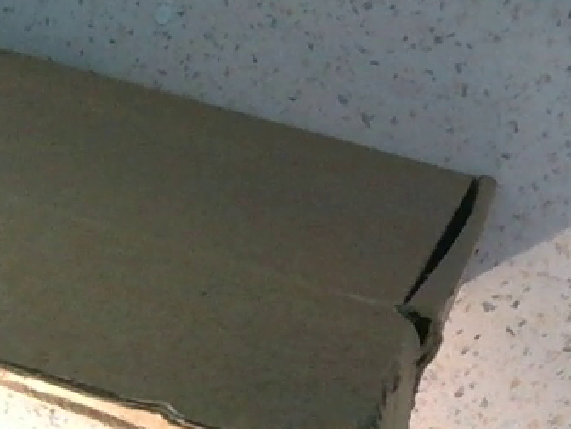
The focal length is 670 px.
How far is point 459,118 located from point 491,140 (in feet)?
0.046

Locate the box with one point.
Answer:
[133,261]

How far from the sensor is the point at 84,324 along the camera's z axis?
0.361 ft

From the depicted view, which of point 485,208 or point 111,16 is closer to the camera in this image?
point 485,208

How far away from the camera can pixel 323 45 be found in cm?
25.3

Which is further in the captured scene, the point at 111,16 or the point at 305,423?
the point at 111,16

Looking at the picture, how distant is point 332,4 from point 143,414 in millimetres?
195

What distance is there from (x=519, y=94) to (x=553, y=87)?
0.039ft

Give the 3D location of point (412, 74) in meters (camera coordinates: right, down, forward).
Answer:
(0.046, -0.051, 0.242)

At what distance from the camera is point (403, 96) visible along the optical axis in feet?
0.797

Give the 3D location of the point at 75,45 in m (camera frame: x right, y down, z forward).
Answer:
(-0.085, -0.069, 0.289)

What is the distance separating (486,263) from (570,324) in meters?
0.037

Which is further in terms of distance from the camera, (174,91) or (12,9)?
(12,9)

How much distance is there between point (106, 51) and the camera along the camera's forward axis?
0.284 meters

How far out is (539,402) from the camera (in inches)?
9.03

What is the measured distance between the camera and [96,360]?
101 millimetres

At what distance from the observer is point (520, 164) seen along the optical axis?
0.752ft

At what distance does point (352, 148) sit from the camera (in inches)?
9.59
